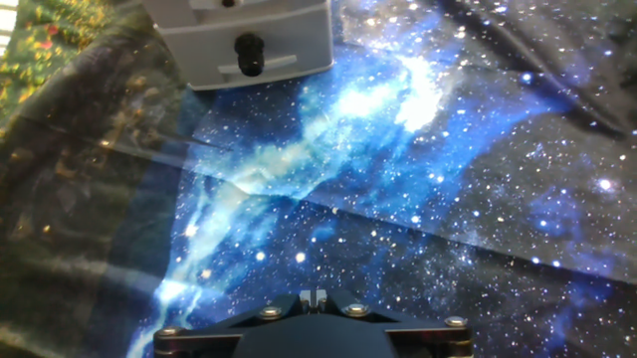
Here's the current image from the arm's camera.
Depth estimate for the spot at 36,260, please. 44.5 cm
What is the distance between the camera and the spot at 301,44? 46.8 cm
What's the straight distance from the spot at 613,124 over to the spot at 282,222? 35.7 cm
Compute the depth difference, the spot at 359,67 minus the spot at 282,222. 7.1 cm
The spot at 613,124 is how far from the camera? 46.8 cm
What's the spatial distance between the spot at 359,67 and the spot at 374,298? 26.0 cm
